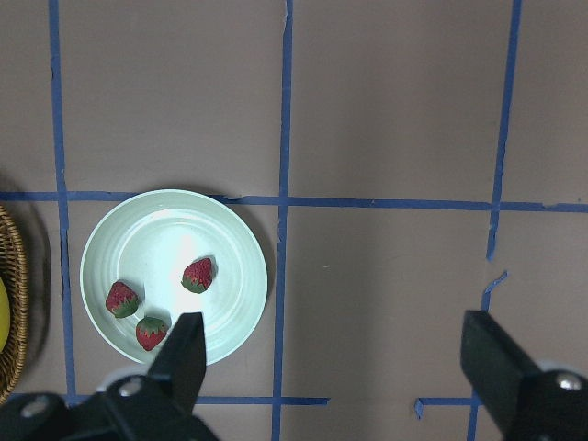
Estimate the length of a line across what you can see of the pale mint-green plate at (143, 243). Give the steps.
Actual size ~ 19.4 cm
Opposite edges: (80, 273), (266, 279)
Size in the image = sqrt((266 - 80)**2 + (279 - 273)**2) = 186 px
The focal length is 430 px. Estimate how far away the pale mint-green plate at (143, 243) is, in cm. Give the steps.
Distance from the camera = focal length * actual size / size in the image = 430 * 19.4 / 186 = 44.8 cm
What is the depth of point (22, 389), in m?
0.489
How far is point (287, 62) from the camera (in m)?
0.446
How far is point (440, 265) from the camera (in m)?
0.484
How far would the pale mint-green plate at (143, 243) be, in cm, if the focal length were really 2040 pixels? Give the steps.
Distance from the camera = focal length * actual size / size in the image = 2040 * 19.4 / 186 = 212.8 cm
